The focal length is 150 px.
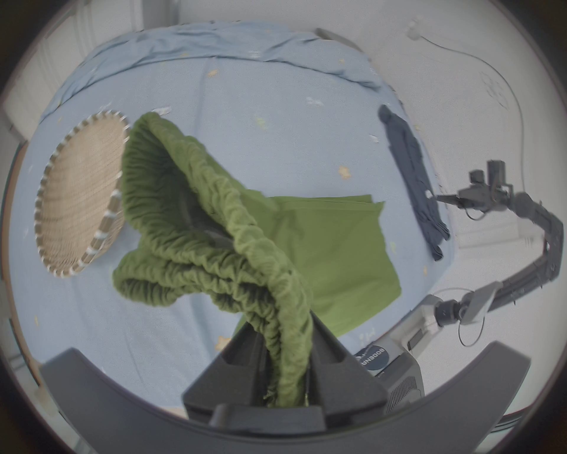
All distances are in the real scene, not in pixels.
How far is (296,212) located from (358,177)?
0.216 m

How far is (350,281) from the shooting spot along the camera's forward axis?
0.278 metres

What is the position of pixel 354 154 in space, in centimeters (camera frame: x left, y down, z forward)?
(-19.3, -19.7, 37.2)

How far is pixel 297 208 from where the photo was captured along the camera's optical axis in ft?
0.884

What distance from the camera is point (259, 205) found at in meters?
0.237

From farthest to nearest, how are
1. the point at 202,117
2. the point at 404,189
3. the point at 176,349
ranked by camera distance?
1. the point at 404,189
2. the point at 202,117
3. the point at 176,349

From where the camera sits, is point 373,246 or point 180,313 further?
point 373,246

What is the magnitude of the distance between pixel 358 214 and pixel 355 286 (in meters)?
0.155

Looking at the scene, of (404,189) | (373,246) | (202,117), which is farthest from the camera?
(404,189)

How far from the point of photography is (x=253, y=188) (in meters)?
0.269

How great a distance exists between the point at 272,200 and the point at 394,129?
0.609 meters

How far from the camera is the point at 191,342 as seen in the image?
0.189 m

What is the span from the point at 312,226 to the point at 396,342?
15.40 inches

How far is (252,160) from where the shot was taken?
27.8 cm

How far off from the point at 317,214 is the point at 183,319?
295 millimetres

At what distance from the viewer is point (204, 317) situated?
0.205 metres

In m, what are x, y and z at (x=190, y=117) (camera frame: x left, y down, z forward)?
(0.199, -0.234, 0.251)

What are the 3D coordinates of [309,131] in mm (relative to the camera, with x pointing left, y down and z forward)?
(-62, -234, 336)

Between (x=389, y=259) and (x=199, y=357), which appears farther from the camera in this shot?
(x=389, y=259)

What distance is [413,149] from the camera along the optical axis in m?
0.499

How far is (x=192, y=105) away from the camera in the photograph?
0.840 ft

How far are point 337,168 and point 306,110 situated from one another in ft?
0.616

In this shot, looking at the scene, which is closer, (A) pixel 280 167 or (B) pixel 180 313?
(B) pixel 180 313
